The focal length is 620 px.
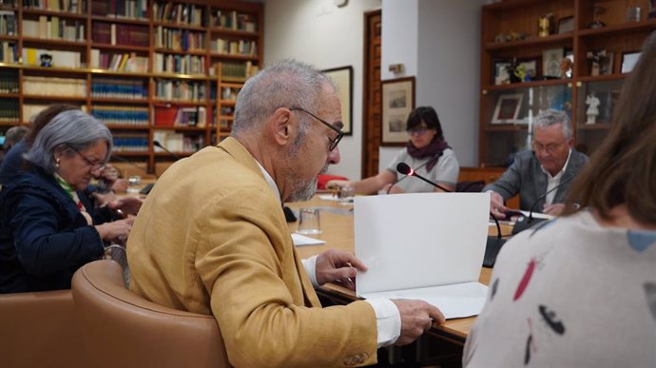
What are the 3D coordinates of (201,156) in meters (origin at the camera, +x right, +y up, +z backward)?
(-0.26, 0.06, -1.25)

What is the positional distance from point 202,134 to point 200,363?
754 centimetres

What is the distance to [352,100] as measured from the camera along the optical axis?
692 cm

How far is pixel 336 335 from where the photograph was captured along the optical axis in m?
1.04

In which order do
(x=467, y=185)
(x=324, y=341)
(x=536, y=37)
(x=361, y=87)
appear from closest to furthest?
(x=324, y=341), (x=467, y=185), (x=536, y=37), (x=361, y=87)

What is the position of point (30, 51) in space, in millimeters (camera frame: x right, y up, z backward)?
(-3420, 1521, -7137)

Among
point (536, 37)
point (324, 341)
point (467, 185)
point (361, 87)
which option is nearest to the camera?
point (324, 341)

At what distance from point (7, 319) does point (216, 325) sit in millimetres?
954

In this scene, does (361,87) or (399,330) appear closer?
(399,330)

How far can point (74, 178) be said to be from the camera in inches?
84.8

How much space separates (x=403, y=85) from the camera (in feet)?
18.3

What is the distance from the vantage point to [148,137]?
7.90 meters

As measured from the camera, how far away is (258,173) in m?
1.27

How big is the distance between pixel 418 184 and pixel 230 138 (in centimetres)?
290

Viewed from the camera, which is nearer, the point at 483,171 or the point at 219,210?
the point at 219,210

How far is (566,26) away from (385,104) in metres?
1.70

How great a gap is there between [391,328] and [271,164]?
0.46 meters

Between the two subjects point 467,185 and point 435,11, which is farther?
point 435,11

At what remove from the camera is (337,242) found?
7.34ft

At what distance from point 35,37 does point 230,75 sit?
237 cm

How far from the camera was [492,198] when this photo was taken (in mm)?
3006

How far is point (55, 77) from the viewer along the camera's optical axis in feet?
24.1

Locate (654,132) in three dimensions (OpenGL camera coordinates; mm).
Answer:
(352, 55, -668)
